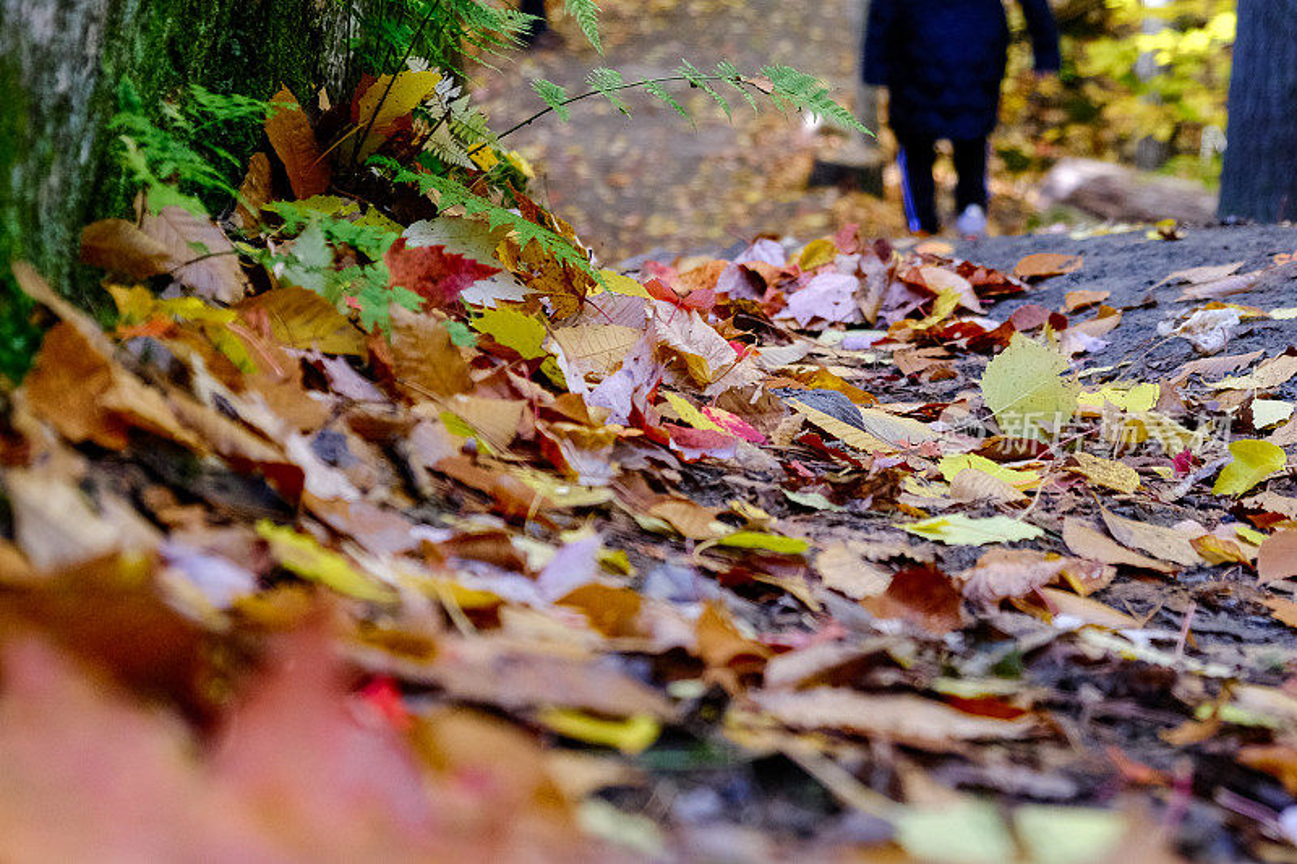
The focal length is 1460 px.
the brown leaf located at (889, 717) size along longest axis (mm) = 117
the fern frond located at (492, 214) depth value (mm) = 930
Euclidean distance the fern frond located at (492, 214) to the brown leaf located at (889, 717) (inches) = 18
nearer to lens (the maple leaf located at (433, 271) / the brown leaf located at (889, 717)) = brown leaf
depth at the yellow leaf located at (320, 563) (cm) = 61
